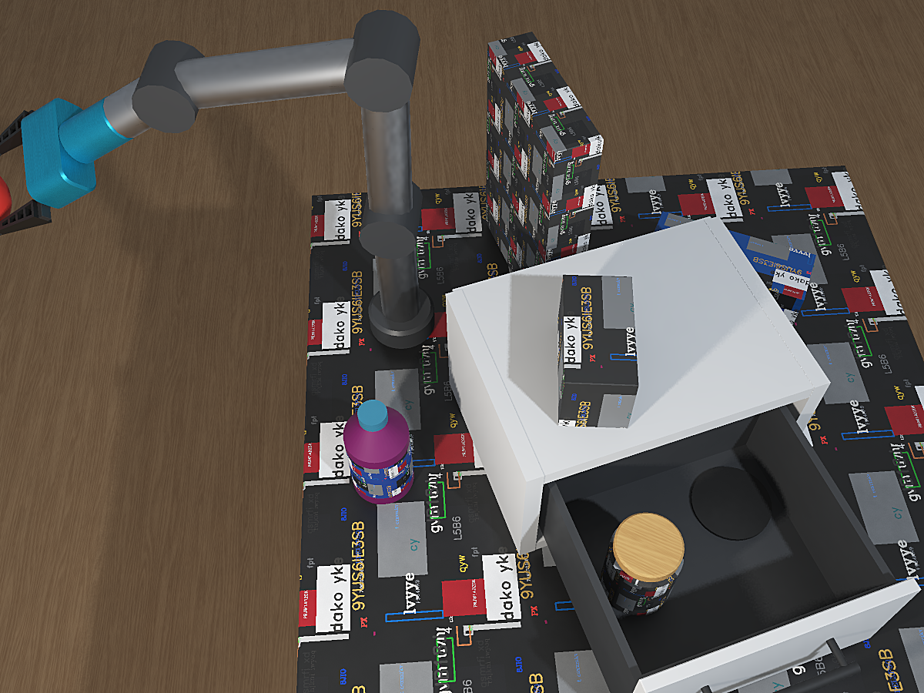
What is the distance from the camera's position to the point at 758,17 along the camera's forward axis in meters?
2.87

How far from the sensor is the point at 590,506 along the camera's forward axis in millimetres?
1042

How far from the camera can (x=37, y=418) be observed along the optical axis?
2.12 m

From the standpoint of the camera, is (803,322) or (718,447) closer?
(718,447)

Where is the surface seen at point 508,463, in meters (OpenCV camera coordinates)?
(0.046, 0.115, 0.946)

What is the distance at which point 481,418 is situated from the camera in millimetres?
1018

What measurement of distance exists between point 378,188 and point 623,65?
1.96 meters

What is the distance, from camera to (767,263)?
116.2cm

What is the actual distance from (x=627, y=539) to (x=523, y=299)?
266mm

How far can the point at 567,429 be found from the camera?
920mm

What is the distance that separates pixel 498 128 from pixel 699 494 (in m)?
0.47

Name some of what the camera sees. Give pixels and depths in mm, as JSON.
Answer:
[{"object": "bottle", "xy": [379, 453], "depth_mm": 985}, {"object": "box", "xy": [597, 352], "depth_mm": 877}]

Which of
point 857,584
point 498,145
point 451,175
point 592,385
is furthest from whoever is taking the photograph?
point 451,175

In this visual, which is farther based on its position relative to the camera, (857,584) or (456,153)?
(456,153)

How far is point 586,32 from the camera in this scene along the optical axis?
283.6 centimetres

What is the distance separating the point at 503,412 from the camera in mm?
931

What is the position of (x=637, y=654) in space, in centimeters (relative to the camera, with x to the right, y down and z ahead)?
(17.2, 30.3, 95.2)

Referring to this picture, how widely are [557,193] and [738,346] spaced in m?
0.24
